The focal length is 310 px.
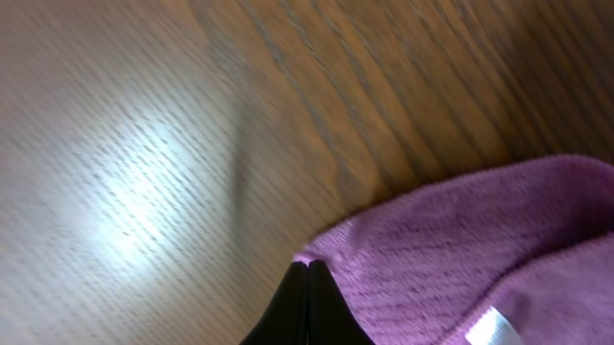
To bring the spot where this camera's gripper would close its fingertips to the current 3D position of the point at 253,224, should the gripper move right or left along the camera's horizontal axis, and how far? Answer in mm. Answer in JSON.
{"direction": "left", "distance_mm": 24}

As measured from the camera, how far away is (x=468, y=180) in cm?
13.4

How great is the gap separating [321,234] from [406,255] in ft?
0.130

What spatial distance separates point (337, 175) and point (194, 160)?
0.066 m

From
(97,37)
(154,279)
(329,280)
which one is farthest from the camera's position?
(154,279)

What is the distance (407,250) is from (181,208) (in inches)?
4.21

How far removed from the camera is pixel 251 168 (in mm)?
143

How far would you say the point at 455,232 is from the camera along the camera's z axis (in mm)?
140

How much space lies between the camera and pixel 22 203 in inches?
5.90

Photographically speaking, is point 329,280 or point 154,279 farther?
point 154,279

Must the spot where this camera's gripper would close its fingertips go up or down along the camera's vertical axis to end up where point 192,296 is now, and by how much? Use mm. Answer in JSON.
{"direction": "down", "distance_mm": 28}

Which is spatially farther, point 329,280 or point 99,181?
point 99,181

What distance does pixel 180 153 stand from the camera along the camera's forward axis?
0.143m

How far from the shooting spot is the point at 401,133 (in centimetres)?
13.8

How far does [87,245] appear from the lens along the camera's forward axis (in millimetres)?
153

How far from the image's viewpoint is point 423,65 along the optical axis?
5.22 inches

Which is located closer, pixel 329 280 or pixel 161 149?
pixel 329 280

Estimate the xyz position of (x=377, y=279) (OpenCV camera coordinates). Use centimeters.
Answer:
(3.5, 5.1, 14.7)

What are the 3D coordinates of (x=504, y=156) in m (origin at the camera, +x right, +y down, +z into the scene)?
(0.090, -0.007, 0.139)

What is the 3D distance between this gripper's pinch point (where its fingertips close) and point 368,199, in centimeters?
6.2

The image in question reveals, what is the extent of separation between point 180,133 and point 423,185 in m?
0.113

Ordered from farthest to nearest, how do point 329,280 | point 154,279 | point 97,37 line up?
point 154,279
point 97,37
point 329,280

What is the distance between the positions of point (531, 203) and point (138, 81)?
0.602ft

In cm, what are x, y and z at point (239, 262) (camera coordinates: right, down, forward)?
(-3.2, 4.5, 15.2)

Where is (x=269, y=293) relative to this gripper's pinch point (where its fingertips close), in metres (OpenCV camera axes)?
(-0.017, 0.026, 0.060)

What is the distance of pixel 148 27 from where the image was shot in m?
0.133

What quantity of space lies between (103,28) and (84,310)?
0.140m
